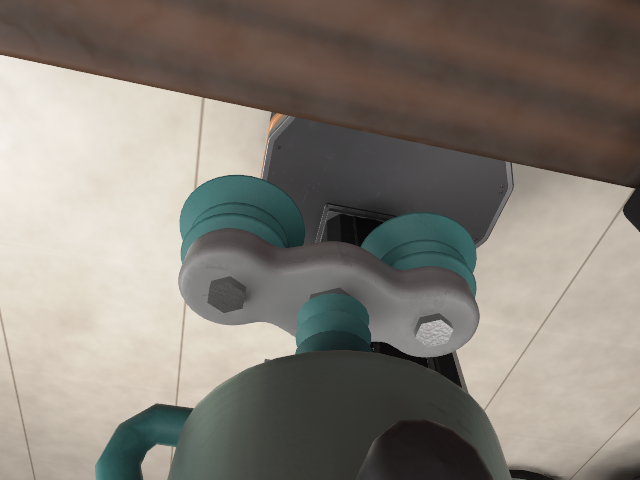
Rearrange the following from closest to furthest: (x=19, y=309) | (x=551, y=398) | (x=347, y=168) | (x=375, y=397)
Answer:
1. (x=375, y=397)
2. (x=347, y=168)
3. (x=19, y=309)
4. (x=551, y=398)

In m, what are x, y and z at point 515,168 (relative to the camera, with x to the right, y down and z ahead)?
(0.532, -0.194, 1.347)

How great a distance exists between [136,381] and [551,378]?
1.560m

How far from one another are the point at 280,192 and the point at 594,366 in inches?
80.28

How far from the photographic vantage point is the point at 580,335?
1.727 metres

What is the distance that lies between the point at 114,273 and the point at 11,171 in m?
0.407

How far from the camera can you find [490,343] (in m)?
1.749

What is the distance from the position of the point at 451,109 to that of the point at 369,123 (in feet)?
0.195

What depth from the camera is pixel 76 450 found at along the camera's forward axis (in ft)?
6.971

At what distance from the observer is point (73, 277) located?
61.54 inches

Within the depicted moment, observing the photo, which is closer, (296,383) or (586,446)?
(296,383)

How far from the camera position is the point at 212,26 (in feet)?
1.062

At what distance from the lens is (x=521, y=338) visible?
5.691 ft

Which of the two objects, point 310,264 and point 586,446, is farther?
point 586,446

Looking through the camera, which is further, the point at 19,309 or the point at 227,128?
the point at 19,309

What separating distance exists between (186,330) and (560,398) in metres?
1.449

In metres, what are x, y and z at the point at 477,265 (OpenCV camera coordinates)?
(0.491, 0.079, 1.543)

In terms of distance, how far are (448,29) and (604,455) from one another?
95.68 inches

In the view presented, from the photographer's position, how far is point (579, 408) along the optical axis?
1970 millimetres

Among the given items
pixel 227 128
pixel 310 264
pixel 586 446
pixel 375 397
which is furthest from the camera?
pixel 586 446

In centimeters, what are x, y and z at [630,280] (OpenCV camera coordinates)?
(99.2, 12.9, 158.2)

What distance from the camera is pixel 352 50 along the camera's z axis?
1.093 ft

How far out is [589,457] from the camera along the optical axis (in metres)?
2.175
